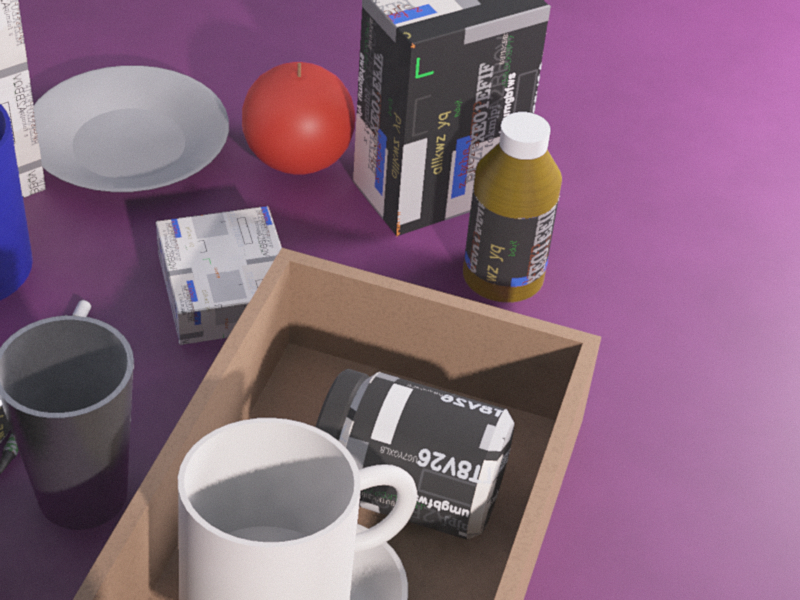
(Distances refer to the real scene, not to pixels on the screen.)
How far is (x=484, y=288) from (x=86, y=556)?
31.7cm

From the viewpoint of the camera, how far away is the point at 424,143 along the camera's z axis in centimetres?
96.8

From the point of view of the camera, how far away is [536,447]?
887 millimetres

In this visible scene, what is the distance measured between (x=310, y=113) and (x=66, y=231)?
185mm

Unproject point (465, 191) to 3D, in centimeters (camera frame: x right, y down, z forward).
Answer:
(4.6, -7.5, 102.1)

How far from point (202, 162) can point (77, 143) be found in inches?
3.94

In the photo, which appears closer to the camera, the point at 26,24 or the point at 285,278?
the point at 285,278

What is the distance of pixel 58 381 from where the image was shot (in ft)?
2.68

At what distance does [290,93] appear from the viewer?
1007mm

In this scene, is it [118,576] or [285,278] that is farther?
[285,278]

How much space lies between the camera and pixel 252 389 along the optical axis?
0.88m

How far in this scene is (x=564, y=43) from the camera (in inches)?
46.99

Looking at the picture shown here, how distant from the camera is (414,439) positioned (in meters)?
0.79

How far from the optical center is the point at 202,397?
804mm

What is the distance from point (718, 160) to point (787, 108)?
0.310 feet

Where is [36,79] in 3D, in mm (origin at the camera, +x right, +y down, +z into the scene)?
(-276, -168, 1118)

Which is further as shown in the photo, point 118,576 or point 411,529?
point 411,529
